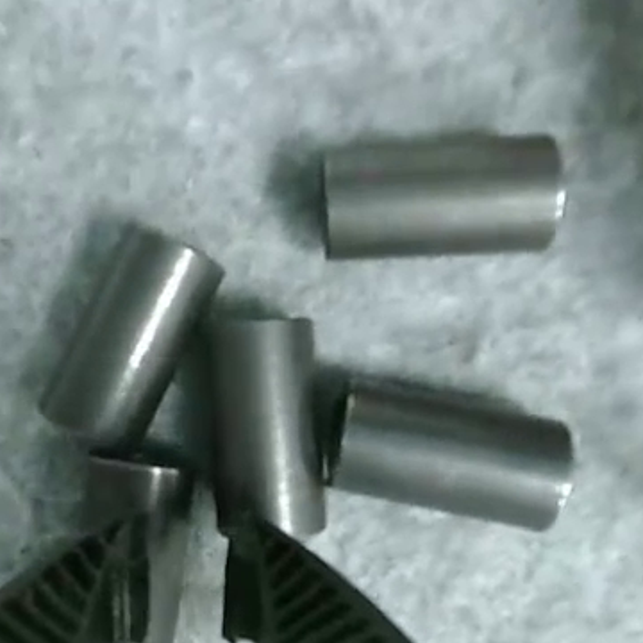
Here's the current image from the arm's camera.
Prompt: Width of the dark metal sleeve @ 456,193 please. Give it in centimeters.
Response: 1.7 centimeters

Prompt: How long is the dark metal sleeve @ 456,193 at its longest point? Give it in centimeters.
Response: 3.4 centimeters

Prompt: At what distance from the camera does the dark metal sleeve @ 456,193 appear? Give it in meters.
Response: 0.118 meters

